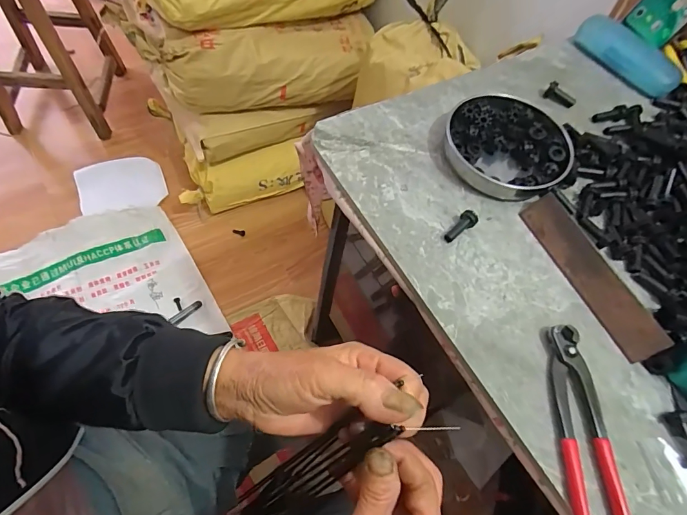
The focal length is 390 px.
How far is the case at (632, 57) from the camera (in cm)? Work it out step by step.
Edge pixels: (581, 22), (676, 88)
Physical size ≈ 15.7 cm
Size in pixels = √((676 − 581)² + (88 − 22)²) = 116 px
Distance from the camera = focal length × physical size ÷ size in pixels = 390 × 15.7 ÷ 116 = 52.8 cm
